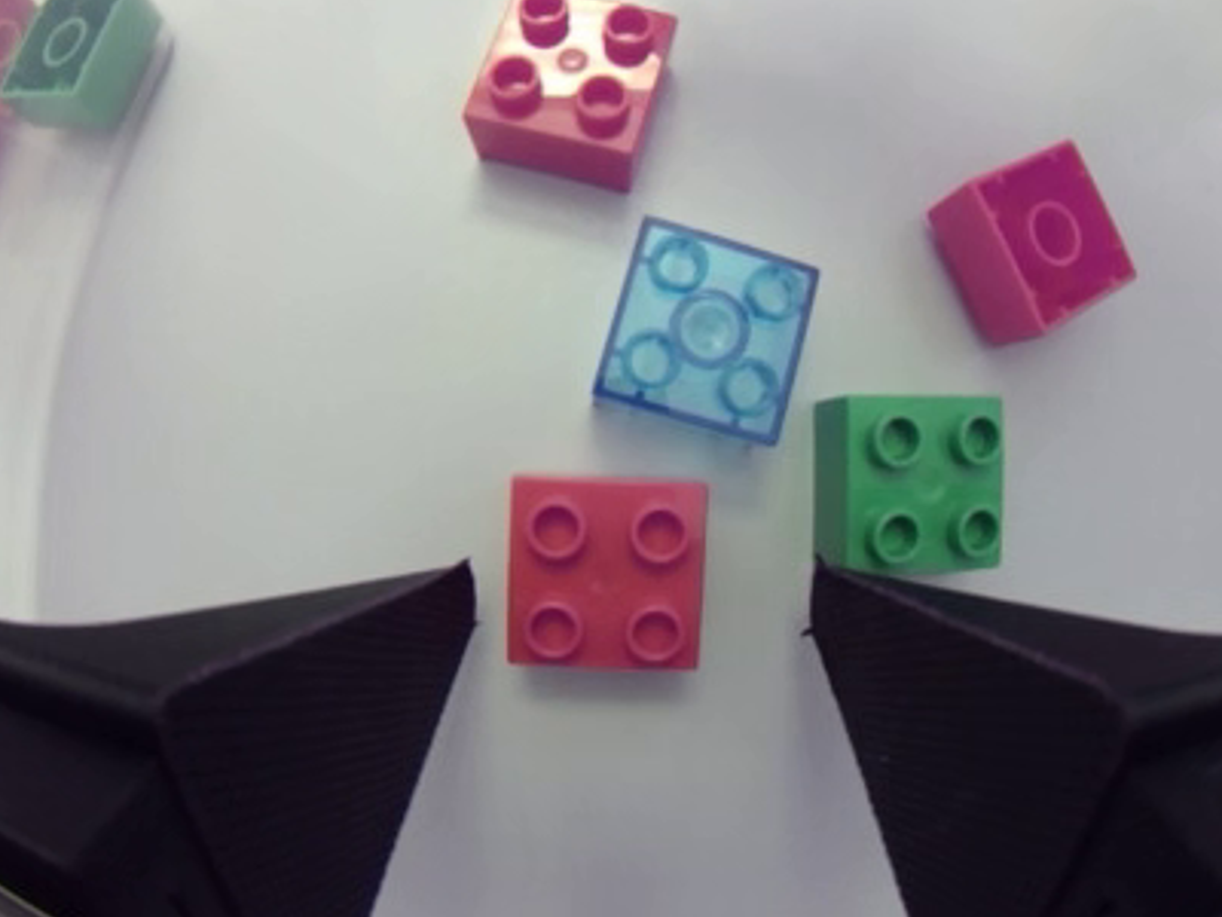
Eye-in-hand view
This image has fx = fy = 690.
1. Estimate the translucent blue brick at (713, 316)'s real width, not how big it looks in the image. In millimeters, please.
31 millimeters
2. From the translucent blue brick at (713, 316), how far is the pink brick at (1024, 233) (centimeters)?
6 centimeters
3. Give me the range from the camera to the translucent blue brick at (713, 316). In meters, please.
0.11 meters
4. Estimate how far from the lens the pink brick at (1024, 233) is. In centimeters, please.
11 centimeters
